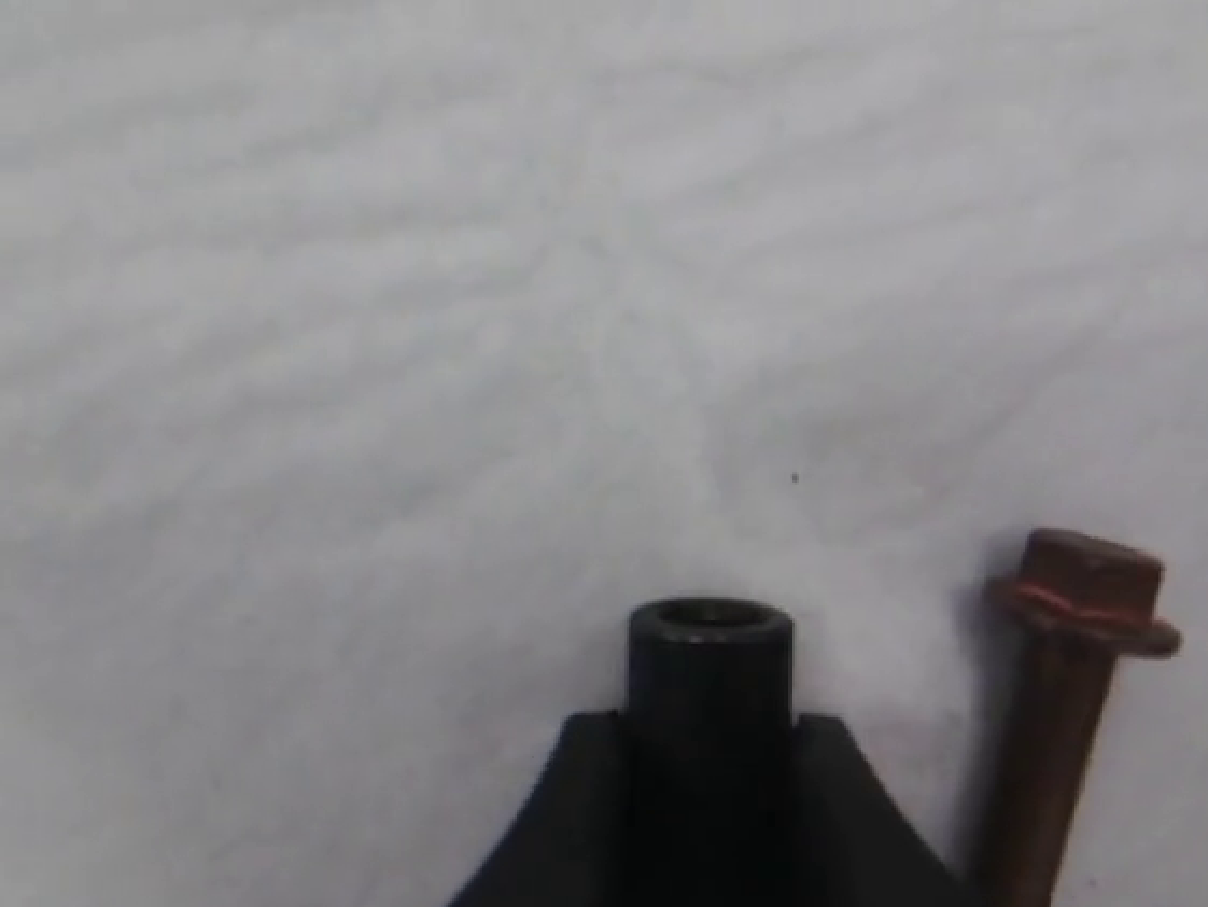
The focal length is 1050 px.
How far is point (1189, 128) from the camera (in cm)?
11.8
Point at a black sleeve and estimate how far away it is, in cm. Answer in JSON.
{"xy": [709, 778], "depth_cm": 10.1}
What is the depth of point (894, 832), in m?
0.09
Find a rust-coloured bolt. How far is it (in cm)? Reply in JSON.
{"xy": [1066, 735], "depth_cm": 11.2}
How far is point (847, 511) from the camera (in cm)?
11.9
